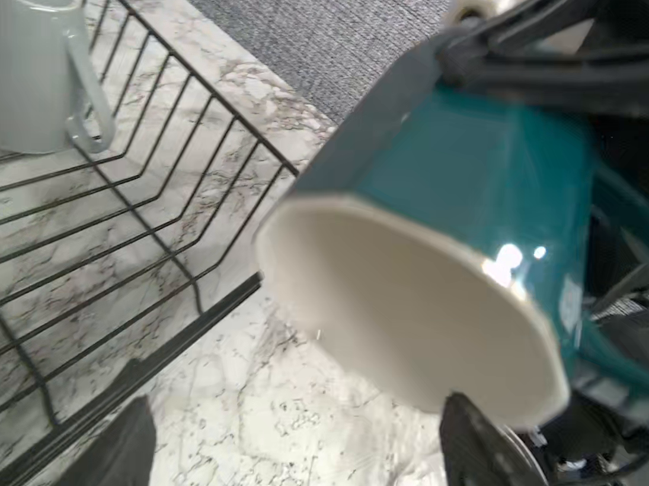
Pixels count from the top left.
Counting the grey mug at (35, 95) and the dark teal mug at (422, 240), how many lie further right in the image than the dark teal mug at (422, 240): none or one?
None
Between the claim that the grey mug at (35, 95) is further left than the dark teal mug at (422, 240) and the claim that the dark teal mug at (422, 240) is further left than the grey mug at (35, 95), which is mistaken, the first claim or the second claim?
The second claim
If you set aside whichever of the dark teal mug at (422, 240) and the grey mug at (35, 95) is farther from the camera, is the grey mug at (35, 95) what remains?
No
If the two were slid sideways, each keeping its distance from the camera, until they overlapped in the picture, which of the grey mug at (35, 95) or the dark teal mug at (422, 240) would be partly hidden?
The grey mug
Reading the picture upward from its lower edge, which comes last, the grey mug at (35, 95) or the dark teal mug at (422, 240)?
The grey mug
